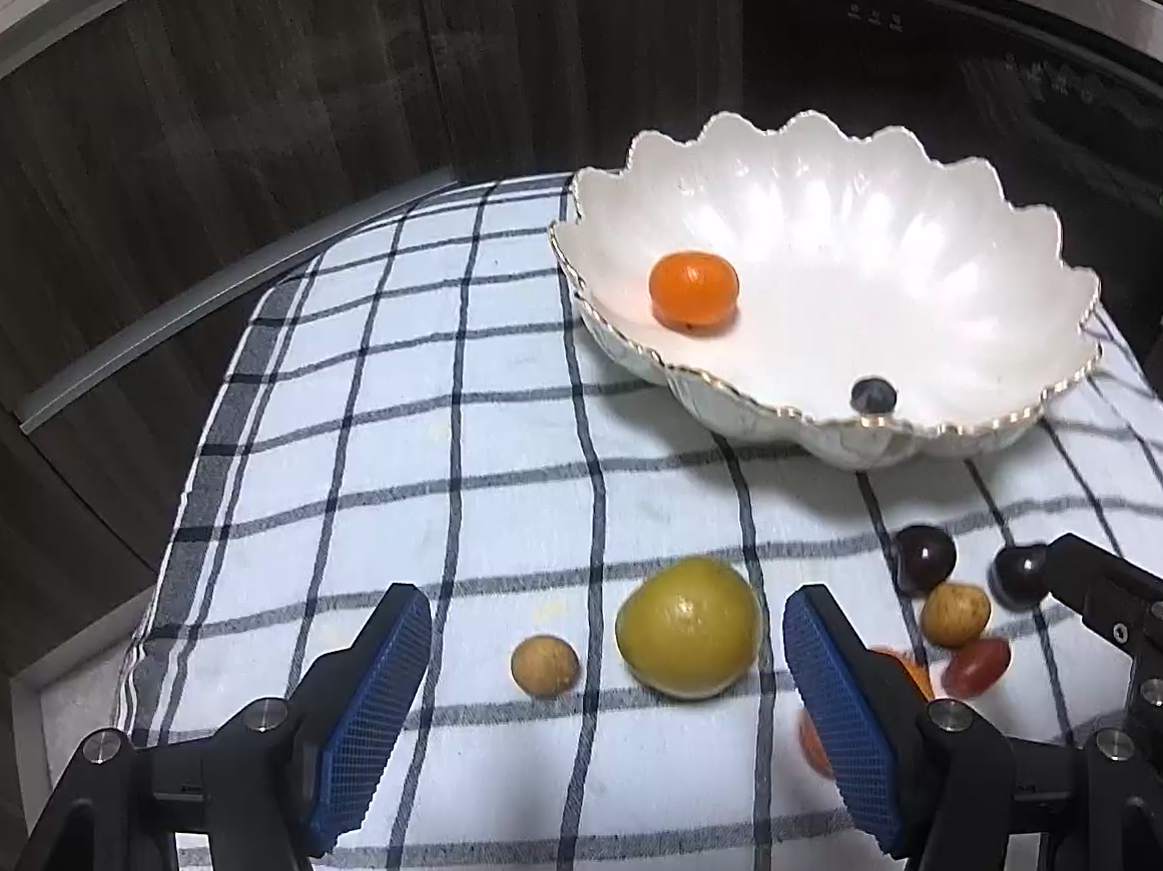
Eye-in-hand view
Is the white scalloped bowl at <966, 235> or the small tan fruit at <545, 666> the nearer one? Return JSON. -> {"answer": "small tan fruit"}
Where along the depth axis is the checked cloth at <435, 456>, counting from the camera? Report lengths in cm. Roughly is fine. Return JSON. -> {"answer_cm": 28}
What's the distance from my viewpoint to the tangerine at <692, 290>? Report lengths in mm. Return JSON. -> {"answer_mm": 298}
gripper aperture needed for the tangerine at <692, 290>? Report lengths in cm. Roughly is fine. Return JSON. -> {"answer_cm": 5}
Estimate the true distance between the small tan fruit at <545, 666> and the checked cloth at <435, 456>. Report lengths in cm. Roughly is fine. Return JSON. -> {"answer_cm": 13}
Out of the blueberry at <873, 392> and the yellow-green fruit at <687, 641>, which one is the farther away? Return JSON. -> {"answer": "blueberry"}
